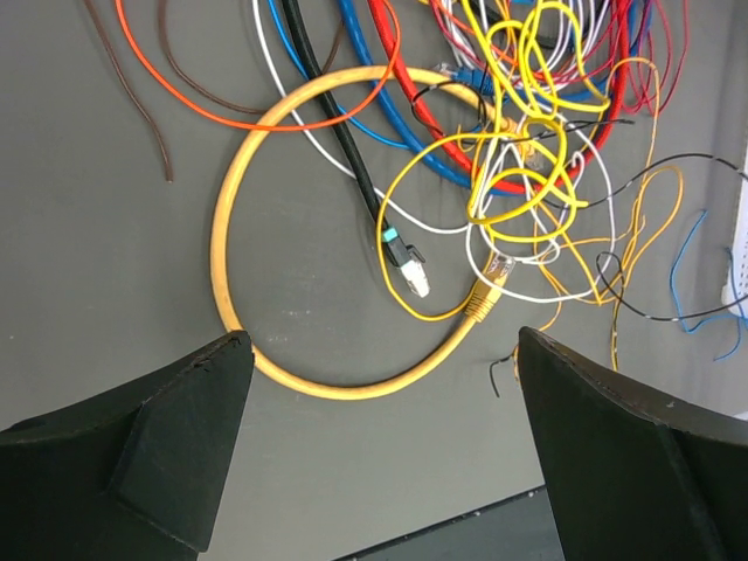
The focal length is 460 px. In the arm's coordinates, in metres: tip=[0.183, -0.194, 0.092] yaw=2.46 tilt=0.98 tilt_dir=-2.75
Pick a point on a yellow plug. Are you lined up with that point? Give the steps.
Yellow plug: pixel (484, 297)
Where the gripper would land if it went straight down: (286, 315)
Gap right in the picture ≈ 0.118 m
Gap up in the picture ≈ 0.003 m
Picture right, in the arm's axes = (cos(yaw), sin(yaw)) = (cos(2.46), sin(2.46)) = (-0.777, 0.630)
Picture up, in the arm's axes = (-sin(yaw), cos(yaw)) = (-0.630, -0.777)
Move = gap right · picture right + gap up · picture up = 0.118 · (-0.777, 0.630) + 0.003 · (-0.630, -0.777) = (-0.094, 0.072) m
Target = tip + move = (0.183, -0.194) + (-0.094, 0.072) = (0.089, -0.122) m
Length of the move = √((-0.094)² + 0.072²) = 0.118 m
Lined up (within 0.02 m)? 0.118 ≥ 0.02, so no
